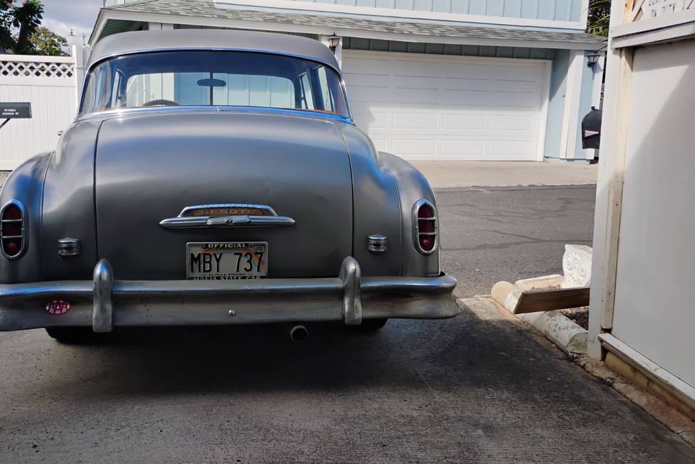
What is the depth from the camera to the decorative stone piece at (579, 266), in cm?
501.2
